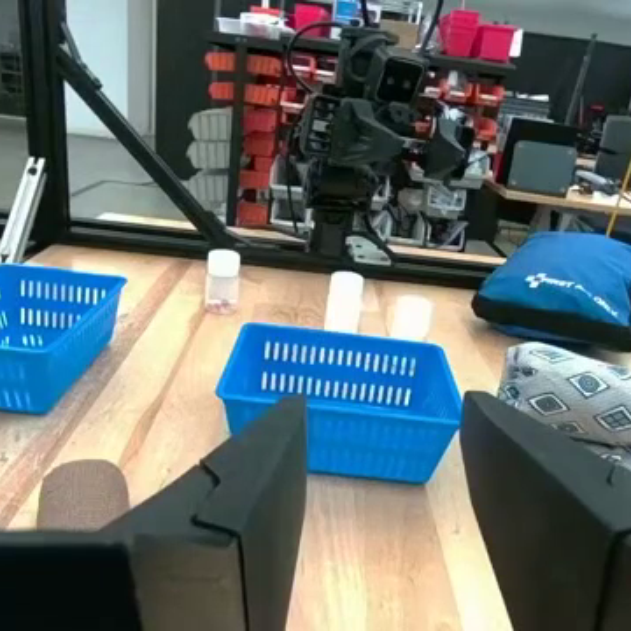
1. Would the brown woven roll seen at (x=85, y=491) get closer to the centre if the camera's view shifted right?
no
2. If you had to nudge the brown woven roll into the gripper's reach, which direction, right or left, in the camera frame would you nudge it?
right
